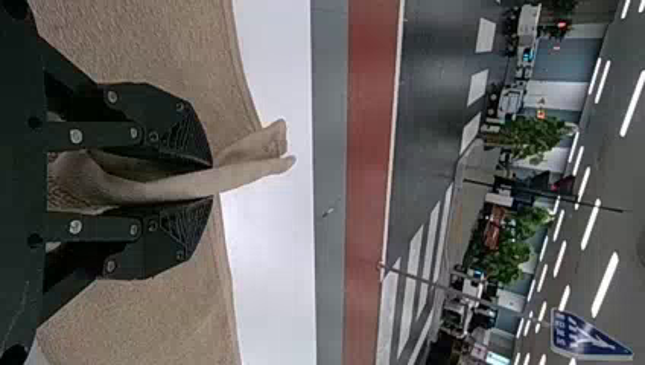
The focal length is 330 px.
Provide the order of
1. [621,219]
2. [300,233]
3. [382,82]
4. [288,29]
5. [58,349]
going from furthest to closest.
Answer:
[621,219] → [382,82] → [300,233] → [288,29] → [58,349]

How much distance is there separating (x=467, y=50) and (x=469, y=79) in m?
0.727

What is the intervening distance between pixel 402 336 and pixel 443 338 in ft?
11.086

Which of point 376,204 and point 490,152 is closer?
point 376,204

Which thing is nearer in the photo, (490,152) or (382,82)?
(382,82)

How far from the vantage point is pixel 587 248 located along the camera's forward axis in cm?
673.6

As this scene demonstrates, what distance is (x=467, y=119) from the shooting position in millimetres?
6197

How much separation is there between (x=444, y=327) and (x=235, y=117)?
8.814 m

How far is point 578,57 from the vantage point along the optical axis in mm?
10650

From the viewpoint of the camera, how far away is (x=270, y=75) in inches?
14.69

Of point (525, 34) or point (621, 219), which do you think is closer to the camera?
point (621, 219)

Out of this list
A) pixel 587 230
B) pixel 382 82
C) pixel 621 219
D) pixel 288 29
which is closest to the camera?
pixel 288 29

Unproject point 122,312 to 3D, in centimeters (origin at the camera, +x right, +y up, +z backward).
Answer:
(-16.6, -10.9, -27.0)

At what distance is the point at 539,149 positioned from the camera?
769.4cm

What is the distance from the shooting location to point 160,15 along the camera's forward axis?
25.0cm

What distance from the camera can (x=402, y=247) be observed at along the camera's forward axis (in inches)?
163.27

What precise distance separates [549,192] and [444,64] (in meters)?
3.197

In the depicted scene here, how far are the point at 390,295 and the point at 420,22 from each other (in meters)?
3.108

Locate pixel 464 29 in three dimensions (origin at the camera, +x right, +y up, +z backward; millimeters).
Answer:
(2031, 2169, -4678)

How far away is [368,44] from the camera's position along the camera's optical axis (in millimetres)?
2416

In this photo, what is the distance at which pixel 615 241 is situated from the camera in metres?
5.419

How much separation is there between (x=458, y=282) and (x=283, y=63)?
28.356ft

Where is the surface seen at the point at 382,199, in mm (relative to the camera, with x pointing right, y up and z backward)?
(604, -191, -3334)
